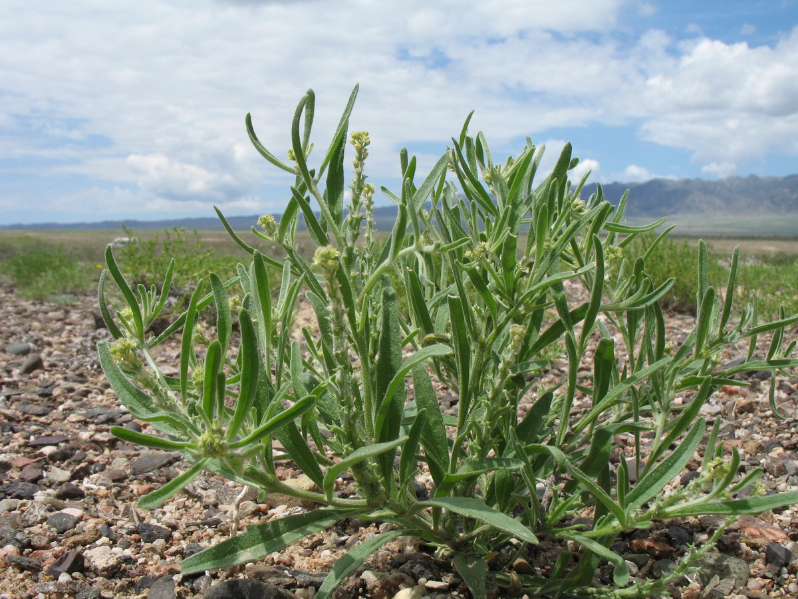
The narrow green leaf seen at (262, 539) and the dark stone seen at (723, 569) are 0.150 m apart.
By my estimate, the pebble seen at (153, 462) is 0.337 m from the camera.
Relative to the camera, the dark stone seen at (723, 569) sits at a depth of 0.251 m.
Going straight from pixel (710, 338) to the pebble seen at (153, 462) covers 0.235 m.
From where the picture was taken, the narrow green leaf seen at (262, 539) is about 0.211 m away.
